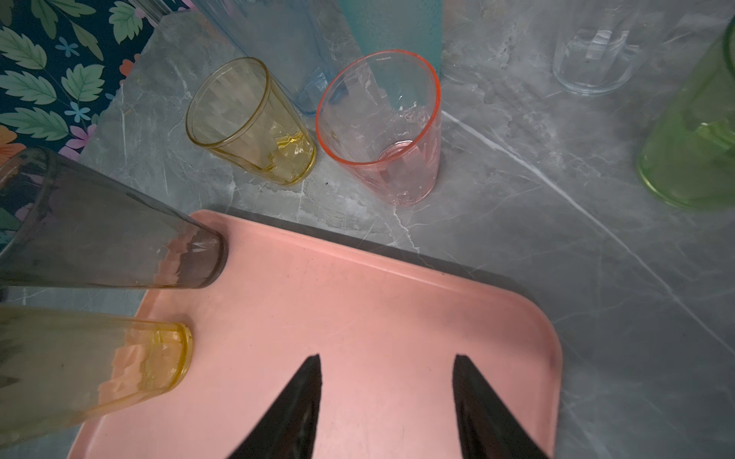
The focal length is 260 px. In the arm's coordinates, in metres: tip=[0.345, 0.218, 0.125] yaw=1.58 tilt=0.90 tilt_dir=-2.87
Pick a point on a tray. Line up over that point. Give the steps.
Tray: pixel (304, 295)
Spot straight below the gripper: (426, 352)
Gap right in the picture ≈ -0.107 m
Gap up in the picture ≈ 0.042 m
Picture right, in the arm's axes = (cos(yaw), sin(yaw)) = (cos(1.58), sin(1.58)) = (-0.009, 1.000)
Picture up, in the arm's axes = (-sin(yaw), cos(yaw)) = (-1.000, -0.009)
Move = gap right × picture right + gap up × picture up = -0.107 × (-0.009, 1.000) + 0.042 × (-1.000, -0.009) = (-0.041, -0.107) m
Target = tip + move = (0.345, 0.218) + (-0.041, -0.107) = (0.304, 0.111) m
Length of the move = √((-0.041)² + (-0.107)²) = 0.115 m
Lined up already (within 0.02 m)? 0.115 ≥ 0.02, so no
